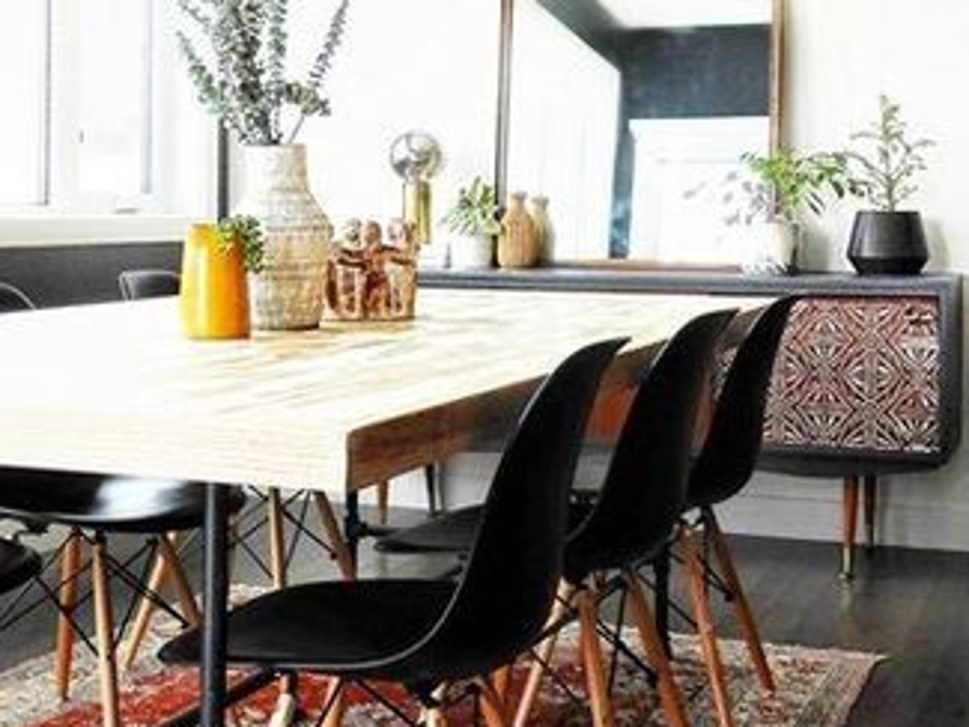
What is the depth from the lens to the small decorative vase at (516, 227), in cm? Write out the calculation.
Edges: (518, 193), (518, 270)
True size across the view ≈ 25.2 cm
Size in pixels = 270 - 193 = 77 px
Focal length ≈ 1670 px
Depth = focal length · true size / size in pixels = 1670 · 25.2 / 77 = 546.5 cm
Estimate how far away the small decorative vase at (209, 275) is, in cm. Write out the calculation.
Edges: (211, 221), (215, 343)
True size across the view ≈ 20.0 cm
Size in pixels = √((215 - 211)² + (343 - 221)²) = 122 px
Depth = focal length · true size / size in pixels = 1670 · 20.0 / 122 = 273.8 cm
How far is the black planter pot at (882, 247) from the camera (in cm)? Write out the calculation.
Edges: (846, 247), (929, 247)
True size across the view ≈ 24.1 cm
Size in pixels = 929 - 846 = 83 px
Depth = focal length · true size / size in pixels = 1670 · 24.1 / 83 = 484.9 cm
